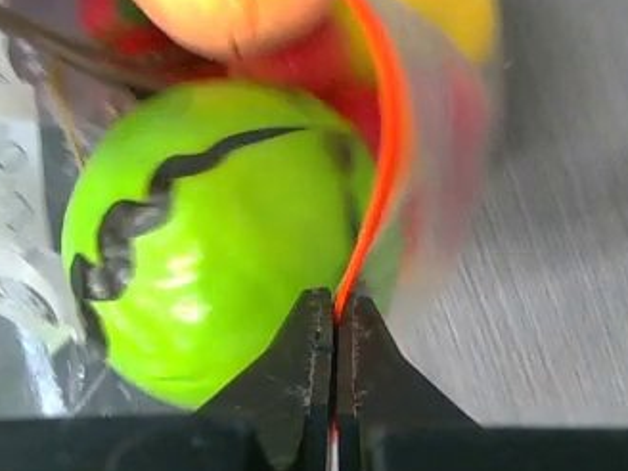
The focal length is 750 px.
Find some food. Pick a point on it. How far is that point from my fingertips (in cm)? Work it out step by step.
Where the fingertips would meet: pixel (339, 312), depth ≈ 14.9 cm
Food: pixel (221, 201), depth ≈ 15.0 cm
Forward = object depth − fingertip depth = 15.0 − 14.9 = 0.1 cm
Right of the fingertips ≈ -2.4 cm
Down from the fingertips ≈ -2.2 cm
Straight-line distance = √(forward² + right² + down²) = √(0.1² + (-2.4)² + (-2.2)²) = 3.3 cm
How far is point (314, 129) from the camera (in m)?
0.17
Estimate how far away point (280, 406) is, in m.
0.09
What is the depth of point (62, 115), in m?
0.21
